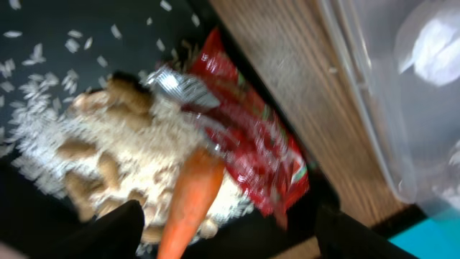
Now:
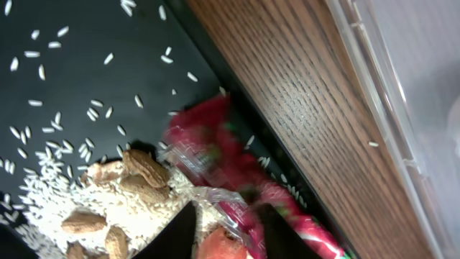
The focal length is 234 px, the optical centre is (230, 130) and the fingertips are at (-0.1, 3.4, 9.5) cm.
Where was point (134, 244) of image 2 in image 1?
[125, 167]
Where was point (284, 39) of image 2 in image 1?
out of view
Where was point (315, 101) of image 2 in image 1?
[282, 30]
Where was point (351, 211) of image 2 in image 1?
[314, 132]
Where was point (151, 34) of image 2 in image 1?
out of view
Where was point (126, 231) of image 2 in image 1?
[116, 156]
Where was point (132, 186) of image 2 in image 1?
[118, 114]
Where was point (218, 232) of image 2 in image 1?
[198, 152]
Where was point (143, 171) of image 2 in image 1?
[126, 100]
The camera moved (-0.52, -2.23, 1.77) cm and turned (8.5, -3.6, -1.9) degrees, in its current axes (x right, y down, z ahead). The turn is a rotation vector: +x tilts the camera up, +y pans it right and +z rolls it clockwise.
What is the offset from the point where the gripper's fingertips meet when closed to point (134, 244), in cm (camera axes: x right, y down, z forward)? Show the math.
Match in image 1: (125, 167)
Lens distortion: small
With the camera's turn undone = (125, 167) rotated by (-8.5, 3.6, 1.9) degrees = (137, 199)
Disparity in y = 199 − 244 = -45 px
Pixels from centre = 199 − 130 = 69 px
Depth = (focal length × move down − pixels from centre × move ahead) ÷ disparity = (234 × (-2.23) − 69 × 1.77) ÷ (-45) = (-521.82 − 122.13) ÷ (-45) = -643.95 ÷ (-45) = 14.3 cm
Right of the camera = (x − centre x) × depth ÷ focal length = (134 − 230) × 14.3 ÷ 234 = -5.9 cm
Down from the camera = (y − centre y) × depth ÷ focal length = (244 − 130) × 14.3 ÷ 234 = 7.0 cm
From the fingertips = (right, down, depth) − fingertips = (-5.9, 7.0, 14.3) − (-0.1, 3.4, 9.5) = (-5.8, 3.6, 4.8) cm
If I closed now, would that point be between the fingertips? no
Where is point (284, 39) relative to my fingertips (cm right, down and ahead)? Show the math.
Match in image 1: out of view, so can't triangulate
Estimated depth ≈ 12.0 cm
Right of the camera = (x − centre x) × depth ÷ focal length = (284 − 230) × 12.0 ÷ 234 = 2.8 cm
Down from the camera = (y − centre y) × depth ÷ focal length = (39 − 130) × 12.0 ÷ 234 = -4.7 cm
From the fingertips = (right, down, depth) − fingertips = (2.8, -4.7, 12.0) − (-0.1, 3.4, 9.5) = (2.9, -8.1, 2.5) cm
If I closed now, would that point be between the fingertips? no
